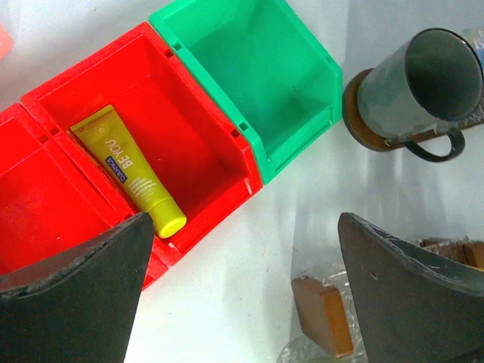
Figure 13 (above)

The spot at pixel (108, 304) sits 4.1 in from the camera.
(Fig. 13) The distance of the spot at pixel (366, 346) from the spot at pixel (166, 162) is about 10.7 in.
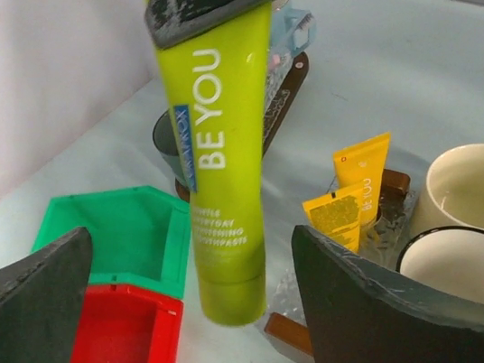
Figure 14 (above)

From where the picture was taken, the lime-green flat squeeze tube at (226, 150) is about 5.4 in away.
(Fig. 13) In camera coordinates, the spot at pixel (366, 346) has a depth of 4.6 in.
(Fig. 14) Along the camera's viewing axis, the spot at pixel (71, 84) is 24.5 in out.
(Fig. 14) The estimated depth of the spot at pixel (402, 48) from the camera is 23.4 in.
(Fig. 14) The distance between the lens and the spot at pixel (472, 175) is 15.2 in.
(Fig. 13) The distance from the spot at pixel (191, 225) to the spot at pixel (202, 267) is 2.5 in.
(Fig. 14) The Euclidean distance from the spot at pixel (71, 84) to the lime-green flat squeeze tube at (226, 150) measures 22.8 in.
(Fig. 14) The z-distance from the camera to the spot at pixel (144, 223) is 19.1 in.
